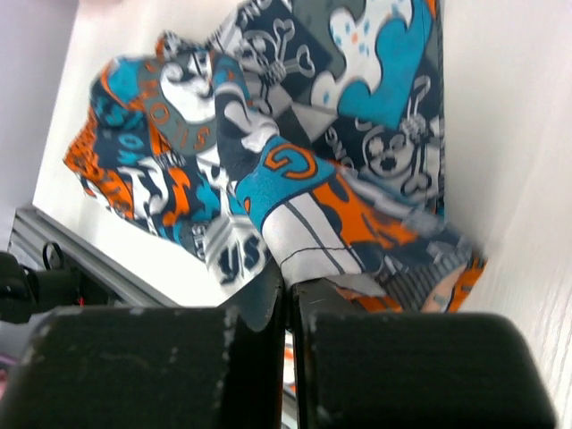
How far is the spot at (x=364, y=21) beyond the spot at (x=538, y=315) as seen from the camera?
about 8.4 cm
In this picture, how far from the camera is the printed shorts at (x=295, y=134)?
about 33.4 cm
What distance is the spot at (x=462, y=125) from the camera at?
about 25.6 cm
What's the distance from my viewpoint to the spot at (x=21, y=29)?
about 62.1 cm
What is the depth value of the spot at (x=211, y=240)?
about 35.2 cm
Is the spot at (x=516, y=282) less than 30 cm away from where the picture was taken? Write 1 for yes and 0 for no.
1
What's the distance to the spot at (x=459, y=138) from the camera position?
about 25.6 cm
